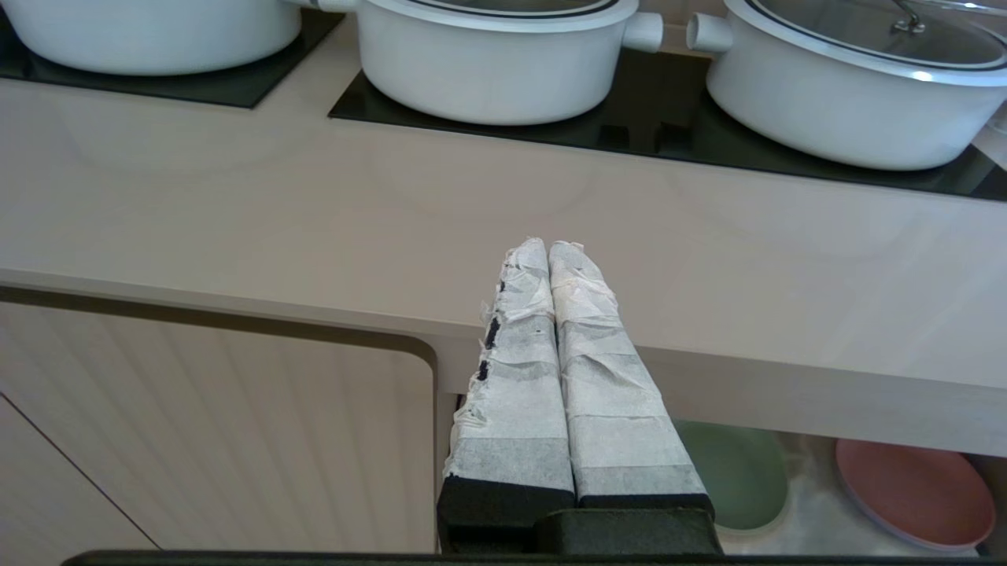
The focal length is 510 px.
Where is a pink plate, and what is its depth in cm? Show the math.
Location: (917, 488)
Endpoints: (847, 489), (993, 506)
Apparent span = √((993 − 847)² + (506 − 489)²) = 147 px
Real span ≈ 19.7 cm
Depth = focal length × real span / apparent span = 510 × 19.7 / 147 = 68.3 cm
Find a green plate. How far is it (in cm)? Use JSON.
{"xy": [735, 453], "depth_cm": 78.1}
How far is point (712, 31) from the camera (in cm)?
61.2
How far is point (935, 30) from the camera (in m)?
0.538
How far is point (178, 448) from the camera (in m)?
0.499
